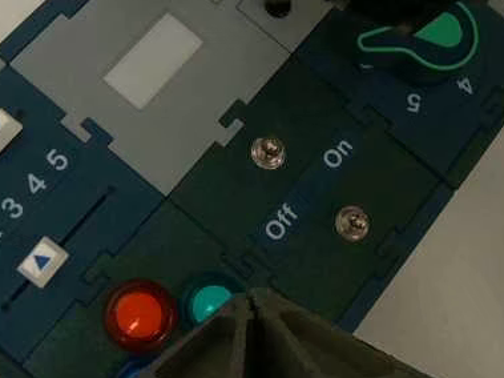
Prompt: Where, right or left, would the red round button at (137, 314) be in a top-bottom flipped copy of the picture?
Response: left

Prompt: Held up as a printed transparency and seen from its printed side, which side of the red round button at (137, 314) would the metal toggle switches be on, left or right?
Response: right

